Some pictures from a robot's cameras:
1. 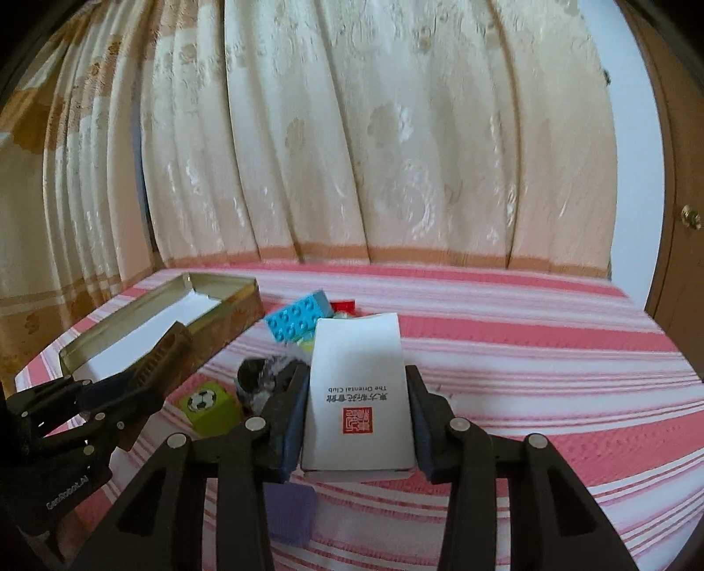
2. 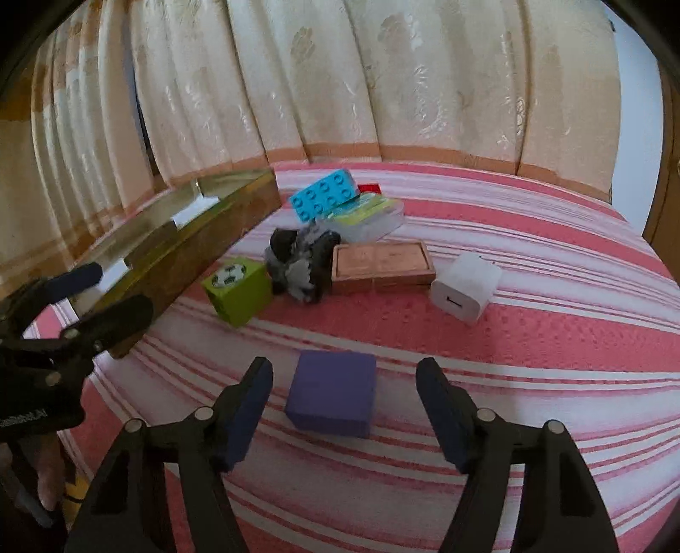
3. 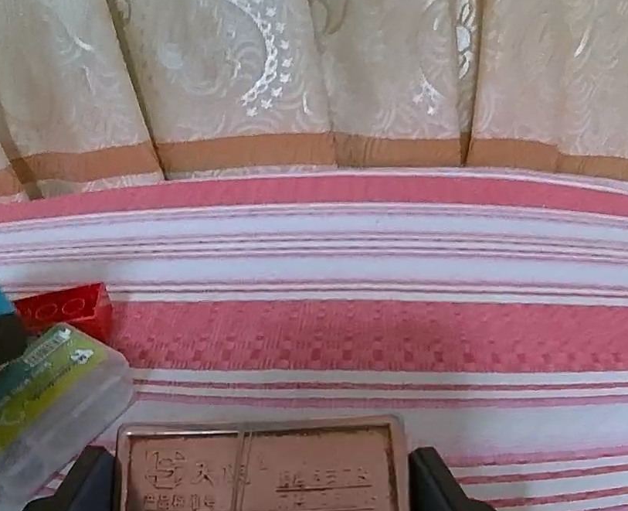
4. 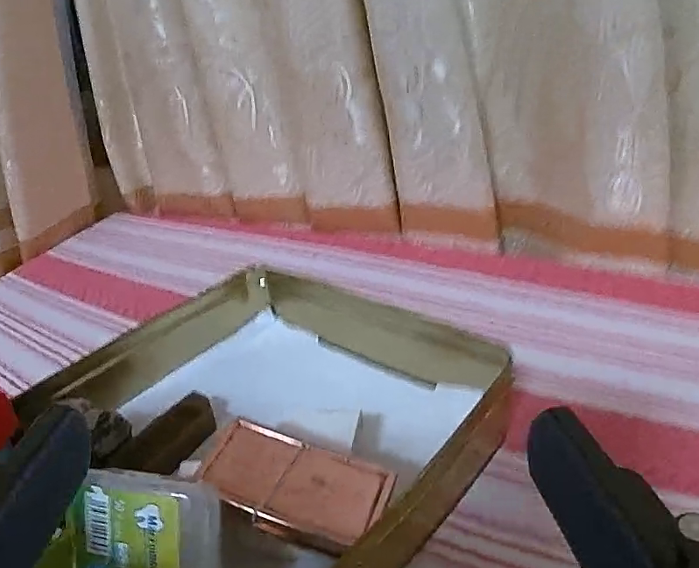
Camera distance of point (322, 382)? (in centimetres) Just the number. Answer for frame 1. 10.6
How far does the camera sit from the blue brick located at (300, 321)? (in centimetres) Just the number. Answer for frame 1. 27.0
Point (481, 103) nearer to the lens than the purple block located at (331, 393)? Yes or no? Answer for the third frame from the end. no
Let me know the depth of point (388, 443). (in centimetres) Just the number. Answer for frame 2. 10.9
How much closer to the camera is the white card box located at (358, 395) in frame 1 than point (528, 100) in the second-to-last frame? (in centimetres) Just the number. 26.2
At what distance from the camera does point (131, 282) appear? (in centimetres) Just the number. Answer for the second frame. 16.1
